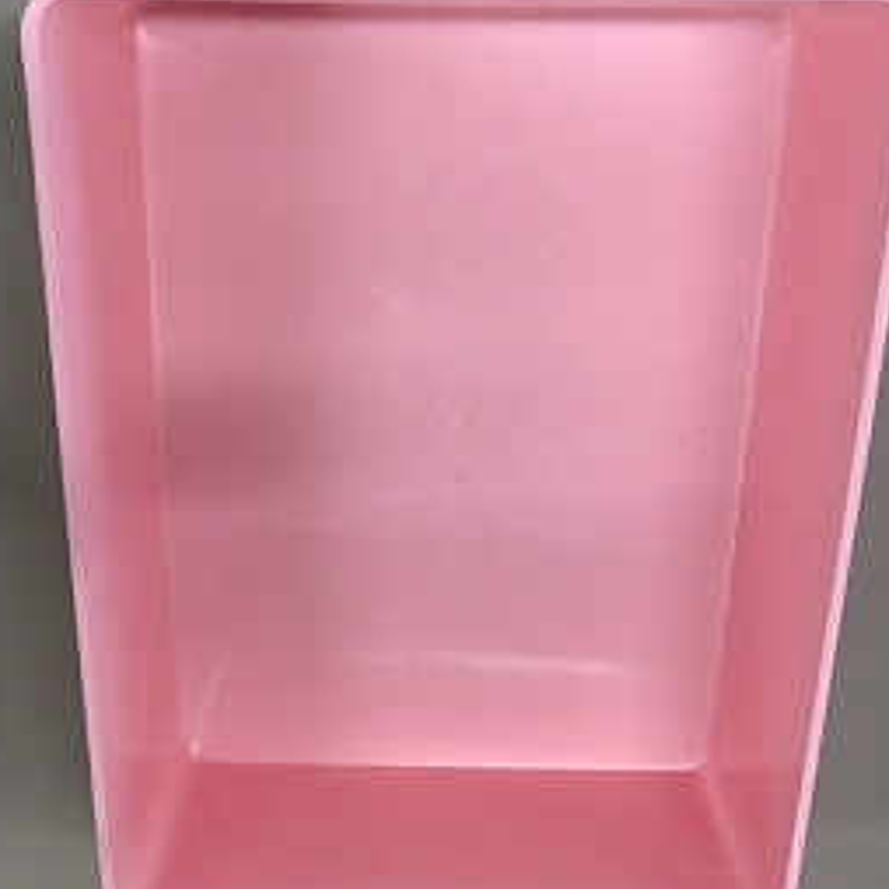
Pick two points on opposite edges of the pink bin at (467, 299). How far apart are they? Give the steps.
Actual span: about 24.2 cm
Opposite edges: (64, 463), (861, 471)
Span in pixels = sqrt((861 - 64)^2 + (471 - 463)^2) = 797 px
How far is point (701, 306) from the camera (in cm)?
48.2
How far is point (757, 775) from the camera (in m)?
0.494
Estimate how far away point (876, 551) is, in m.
0.519
